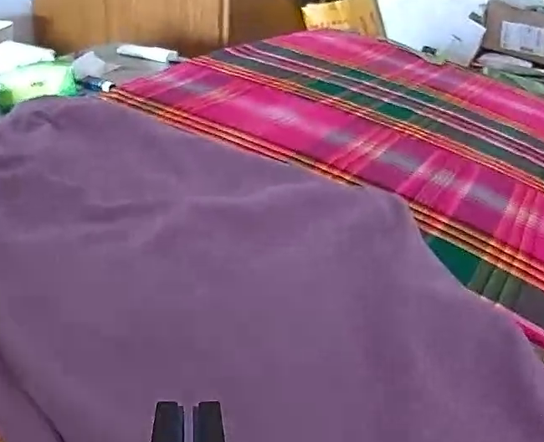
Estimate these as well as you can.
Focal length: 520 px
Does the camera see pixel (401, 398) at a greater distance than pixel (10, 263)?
no

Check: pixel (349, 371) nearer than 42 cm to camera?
yes

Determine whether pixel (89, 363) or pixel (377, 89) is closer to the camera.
pixel (89, 363)

